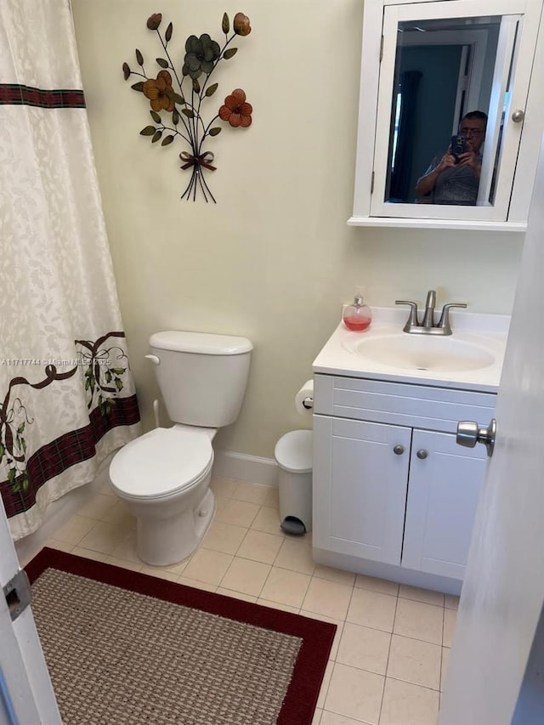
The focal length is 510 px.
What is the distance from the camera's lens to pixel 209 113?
1.80 m

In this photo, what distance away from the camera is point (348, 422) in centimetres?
157

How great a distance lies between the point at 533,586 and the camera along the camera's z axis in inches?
19.2

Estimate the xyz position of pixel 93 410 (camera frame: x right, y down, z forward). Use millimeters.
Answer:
(-758, 206, 2148)

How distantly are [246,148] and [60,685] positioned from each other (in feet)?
5.95

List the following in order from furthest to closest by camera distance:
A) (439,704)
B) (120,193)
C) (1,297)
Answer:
(120,193) > (1,297) > (439,704)

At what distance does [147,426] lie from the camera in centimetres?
246

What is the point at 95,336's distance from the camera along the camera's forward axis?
2125 millimetres

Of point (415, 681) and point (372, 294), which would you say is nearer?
point (415, 681)

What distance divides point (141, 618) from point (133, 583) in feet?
0.53

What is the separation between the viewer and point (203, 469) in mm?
1799

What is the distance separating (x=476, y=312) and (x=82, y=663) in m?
1.71

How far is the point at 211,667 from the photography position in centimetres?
152

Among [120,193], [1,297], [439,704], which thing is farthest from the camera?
[120,193]

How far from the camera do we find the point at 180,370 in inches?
80.1

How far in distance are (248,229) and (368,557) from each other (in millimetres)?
1263

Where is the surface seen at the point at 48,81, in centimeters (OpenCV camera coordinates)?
(-78, -98, 176)

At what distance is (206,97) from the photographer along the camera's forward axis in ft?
5.83

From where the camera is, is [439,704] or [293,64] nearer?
[439,704]

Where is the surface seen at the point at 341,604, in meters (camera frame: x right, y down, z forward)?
(0.24, 0.82, 1.72)

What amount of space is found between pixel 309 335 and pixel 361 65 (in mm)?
932

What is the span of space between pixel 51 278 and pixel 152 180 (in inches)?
21.3

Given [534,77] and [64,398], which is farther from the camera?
[64,398]
